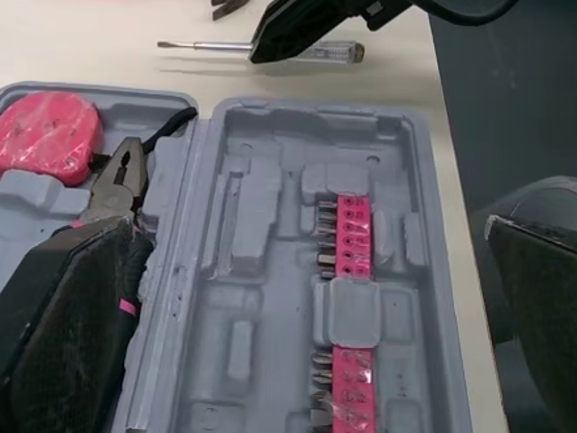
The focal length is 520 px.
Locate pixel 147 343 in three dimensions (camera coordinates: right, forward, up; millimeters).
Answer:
(-58, 211, -52)

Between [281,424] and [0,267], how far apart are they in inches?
5.72

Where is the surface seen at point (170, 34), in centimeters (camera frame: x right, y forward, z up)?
(-8.2, 34.8, 12.6)

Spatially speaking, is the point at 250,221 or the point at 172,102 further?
the point at 172,102

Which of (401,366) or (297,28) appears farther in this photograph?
(297,28)

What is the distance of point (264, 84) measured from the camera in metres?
0.320

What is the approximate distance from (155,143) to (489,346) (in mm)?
196

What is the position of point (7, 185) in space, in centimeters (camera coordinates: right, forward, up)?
(-14.2, 25.3, 1.6)

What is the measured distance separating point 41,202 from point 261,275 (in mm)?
115

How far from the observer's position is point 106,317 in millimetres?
84

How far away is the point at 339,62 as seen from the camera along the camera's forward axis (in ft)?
1.094

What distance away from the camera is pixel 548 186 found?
35.8 centimetres

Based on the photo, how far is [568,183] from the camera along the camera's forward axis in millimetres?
346

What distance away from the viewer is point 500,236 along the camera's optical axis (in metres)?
0.101

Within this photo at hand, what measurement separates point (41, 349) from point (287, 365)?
16.5 cm

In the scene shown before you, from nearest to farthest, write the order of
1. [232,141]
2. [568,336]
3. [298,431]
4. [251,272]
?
1. [568,336]
2. [298,431]
3. [251,272]
4. [232,141]

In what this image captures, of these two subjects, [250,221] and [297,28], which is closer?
[250,221]

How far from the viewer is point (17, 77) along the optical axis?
31.8 centimetres

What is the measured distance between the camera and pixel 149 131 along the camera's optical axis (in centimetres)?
28.6

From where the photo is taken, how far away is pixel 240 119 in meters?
0.286

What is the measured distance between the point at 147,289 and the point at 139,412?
0.051m

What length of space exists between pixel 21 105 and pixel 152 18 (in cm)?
12.5

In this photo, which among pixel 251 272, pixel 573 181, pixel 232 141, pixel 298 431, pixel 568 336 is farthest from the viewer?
pixel 573 181
